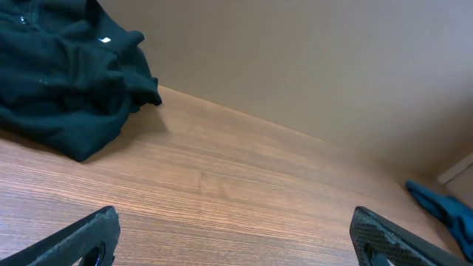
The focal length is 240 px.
Can you see if the black garment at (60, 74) is left of the fingertips? True or false?
true
What's the distance from my viewpoint to the black garment? Use a full sentence.
The estimated depth of the black garment from the camera is 29.4 centimeters.
How far should the fingers shift up or down, in the wrist frame, to be in line with the black garment? Use a full sentence.
The up/down move of the end effector in its own frame that lines it up with the black garment is 0.9 centimeters up.
